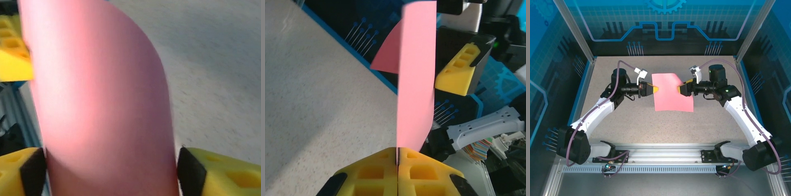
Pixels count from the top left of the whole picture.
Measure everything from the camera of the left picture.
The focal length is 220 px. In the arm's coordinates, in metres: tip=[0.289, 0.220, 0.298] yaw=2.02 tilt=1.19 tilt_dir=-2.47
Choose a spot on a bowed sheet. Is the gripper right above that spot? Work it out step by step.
Bowed sheet: at (96, 108)
Spot straight below the gripper: (111, 158)
Gap right in the image ~ 0.008 m (as if seen from straight overhead; perspective puts the point's pixel left of the landing spot)
Gap up in the image ~ 0.008 m
Image right, in the arm's axes = (cos(yaw), sin(yaw)) = (cos(2.02), sin(2.02)) = (-0.434, 0.901)
Image up, in the arm's axes = (-sin(yaw), cos(yaw)) = (-0.901, -0.434)
Move = gap right * image right + gap up * image up = 0.008 * (-0.434, 0.901) + 0.008 * (-0.901, -0.434) = (-0.011, 0.004) m
New position = tip + move = (0.289, 0.220) + (-0.011, 0.004) = (0.278, 0.224) m
Distance to move = sqrt((-0.011)**2 + 0.004**2) = 0.012 m
Lined up (within 0.02 m)? 0.012 < 0.02, so yes
